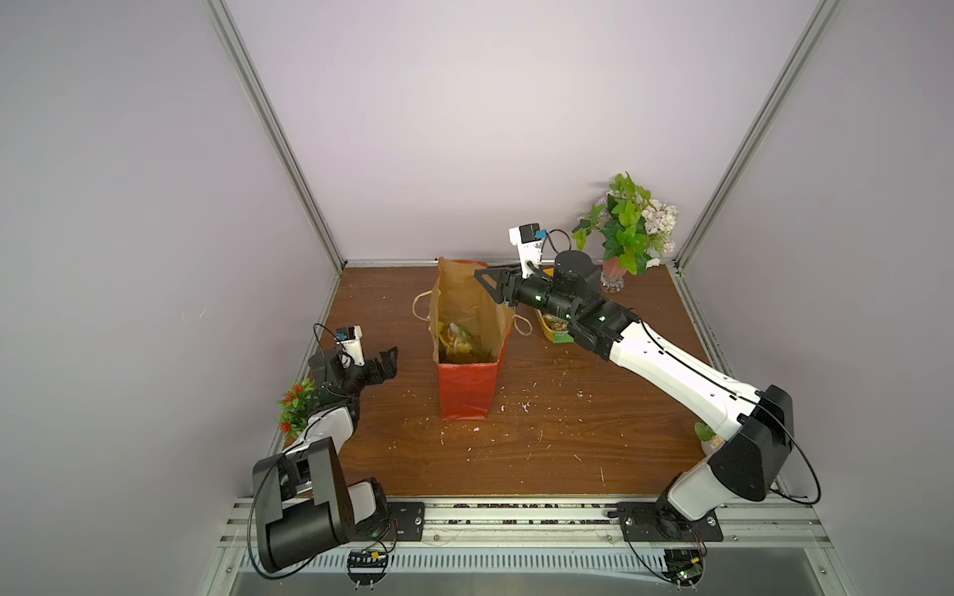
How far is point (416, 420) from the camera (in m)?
0.895
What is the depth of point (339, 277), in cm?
127.6
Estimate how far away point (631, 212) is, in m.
0.887
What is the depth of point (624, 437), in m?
0.864
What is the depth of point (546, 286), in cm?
61.2
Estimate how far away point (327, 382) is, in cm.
68.3
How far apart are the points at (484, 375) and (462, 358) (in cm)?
27.7
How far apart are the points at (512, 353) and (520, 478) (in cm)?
32.3
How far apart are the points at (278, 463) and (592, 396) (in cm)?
71.6
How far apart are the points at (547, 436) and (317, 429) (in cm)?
53.2
